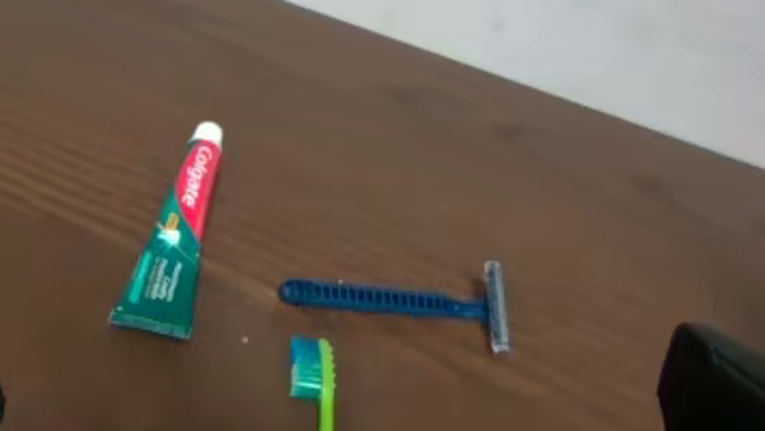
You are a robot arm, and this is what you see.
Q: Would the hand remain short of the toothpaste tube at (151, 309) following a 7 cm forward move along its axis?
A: yep
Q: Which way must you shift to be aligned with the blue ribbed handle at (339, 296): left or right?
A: right
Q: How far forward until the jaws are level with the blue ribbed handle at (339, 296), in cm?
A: about 19.3 cm
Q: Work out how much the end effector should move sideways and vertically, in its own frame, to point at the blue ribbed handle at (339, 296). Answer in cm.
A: right 1.3 cm; down 15.3 cm
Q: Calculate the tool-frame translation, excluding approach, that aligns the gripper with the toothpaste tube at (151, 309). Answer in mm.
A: left 68 mm; down 131 mm
